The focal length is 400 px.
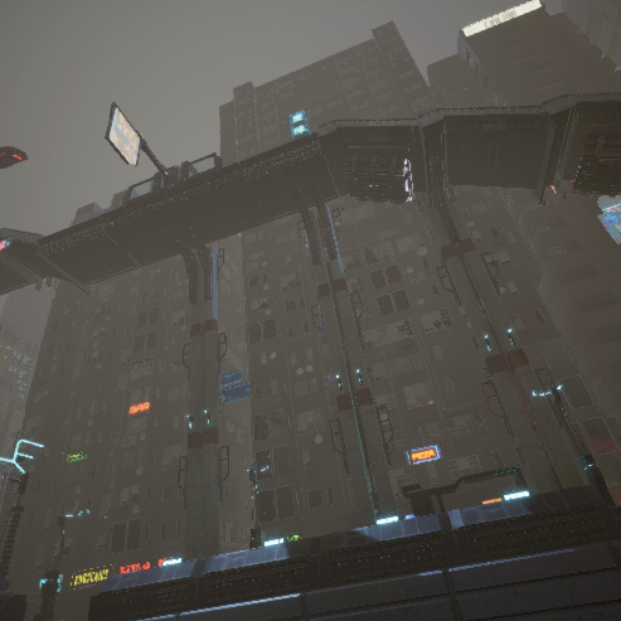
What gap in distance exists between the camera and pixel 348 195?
44885 mm

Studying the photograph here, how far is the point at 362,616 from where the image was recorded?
14857 millimetres

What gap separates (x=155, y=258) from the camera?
1413 inches

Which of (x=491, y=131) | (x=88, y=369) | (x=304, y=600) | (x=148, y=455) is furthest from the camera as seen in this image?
(x=88, y=369)

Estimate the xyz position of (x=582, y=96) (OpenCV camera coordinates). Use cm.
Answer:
(1553, -1209, 2382)

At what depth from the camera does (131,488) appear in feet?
106

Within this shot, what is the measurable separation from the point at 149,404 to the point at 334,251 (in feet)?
70.9

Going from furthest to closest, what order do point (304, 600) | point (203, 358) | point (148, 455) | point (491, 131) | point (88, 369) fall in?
point (88, 369), point (148, 455), point (203, 358), point (491, 131), point (304, 600)

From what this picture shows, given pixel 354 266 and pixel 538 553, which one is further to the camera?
pixel 354 266

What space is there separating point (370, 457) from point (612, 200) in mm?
29173

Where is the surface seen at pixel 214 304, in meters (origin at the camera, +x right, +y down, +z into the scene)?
(-7.72, -0.39, 32.96)

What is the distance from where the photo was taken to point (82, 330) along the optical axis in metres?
47.3

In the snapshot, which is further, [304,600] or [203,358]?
[203,358]

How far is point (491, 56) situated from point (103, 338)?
53494 mm

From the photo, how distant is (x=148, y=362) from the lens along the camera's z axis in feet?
129

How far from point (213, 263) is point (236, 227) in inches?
153

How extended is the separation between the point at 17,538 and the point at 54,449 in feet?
26.9

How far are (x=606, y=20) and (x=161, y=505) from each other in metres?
93.6

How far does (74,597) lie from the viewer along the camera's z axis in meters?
30.4

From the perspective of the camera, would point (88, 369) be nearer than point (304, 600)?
No

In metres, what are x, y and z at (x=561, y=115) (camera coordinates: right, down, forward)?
(14.43, -11.11, 23.96)

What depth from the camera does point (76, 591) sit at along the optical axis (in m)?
30.7

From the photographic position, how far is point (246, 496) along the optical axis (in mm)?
41335
